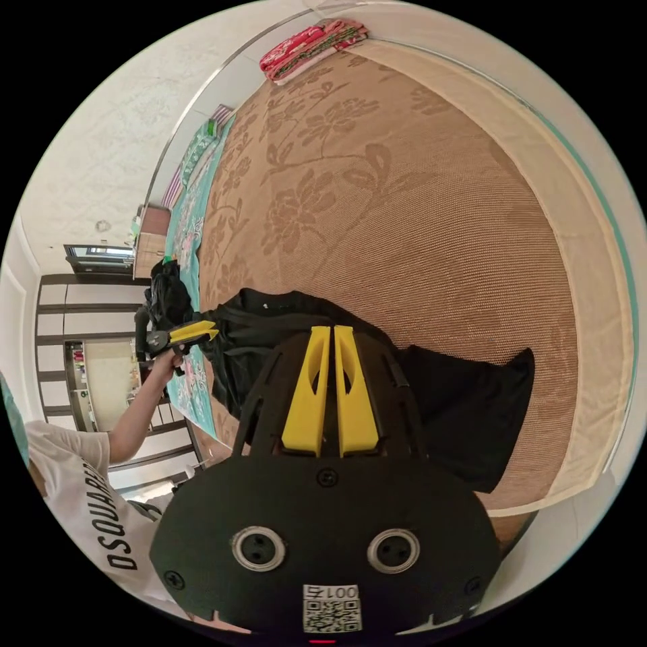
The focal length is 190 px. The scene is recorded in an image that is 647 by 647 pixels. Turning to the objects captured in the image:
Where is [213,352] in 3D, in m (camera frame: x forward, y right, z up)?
(0.456, -0.300, -0.062)

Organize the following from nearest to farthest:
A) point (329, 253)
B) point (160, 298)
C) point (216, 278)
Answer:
point (329, 253)
point (216, 278)
point (160, 298)

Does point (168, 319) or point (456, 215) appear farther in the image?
point (168, 319)

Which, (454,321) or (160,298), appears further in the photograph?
(160,298)

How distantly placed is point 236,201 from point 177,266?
0.63m

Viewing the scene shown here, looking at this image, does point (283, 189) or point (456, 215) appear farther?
point (283, 189)

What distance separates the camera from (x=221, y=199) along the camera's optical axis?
0.51m

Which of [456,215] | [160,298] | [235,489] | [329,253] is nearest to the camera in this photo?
[235,489]

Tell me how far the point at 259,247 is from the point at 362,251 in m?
0.23

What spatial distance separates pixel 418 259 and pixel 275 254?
24.6 centimetres

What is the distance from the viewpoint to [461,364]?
0.15 metres

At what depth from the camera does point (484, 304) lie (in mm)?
141

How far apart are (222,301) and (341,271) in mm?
367

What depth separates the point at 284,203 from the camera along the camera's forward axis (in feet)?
1.01

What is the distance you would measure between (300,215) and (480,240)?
0.866ft

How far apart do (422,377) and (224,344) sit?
406 mm

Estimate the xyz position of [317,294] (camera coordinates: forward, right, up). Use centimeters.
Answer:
(26.6, -1.2, 5.1)

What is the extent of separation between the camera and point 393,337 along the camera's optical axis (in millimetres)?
201

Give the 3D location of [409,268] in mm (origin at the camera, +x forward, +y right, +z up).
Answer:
(187, 91, 66)

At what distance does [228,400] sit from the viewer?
0.41 m

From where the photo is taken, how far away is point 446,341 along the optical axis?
166 millimetres

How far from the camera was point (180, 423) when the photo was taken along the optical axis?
265.5 cm

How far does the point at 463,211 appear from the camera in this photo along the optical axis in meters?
0.14
